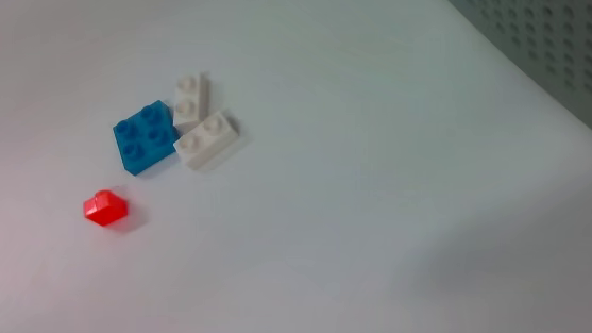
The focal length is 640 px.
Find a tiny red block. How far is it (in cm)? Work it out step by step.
Location: (104, 206)
Opposite edges: (97, 192), (111, 221)
Span in pixels = √((111 - 97)² + (221 - 192)²) = 32 px
Actual span ≈ 1.8 cm
Distance from the camera = focal length · actual span / span in pixels = 640 · 1.8 / 32 = 36.0 cm
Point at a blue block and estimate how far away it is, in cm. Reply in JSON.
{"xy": [145, 136], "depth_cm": 35.5}
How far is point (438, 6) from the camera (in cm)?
34.6
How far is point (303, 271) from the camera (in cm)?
30.0
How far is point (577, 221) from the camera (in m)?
0.272
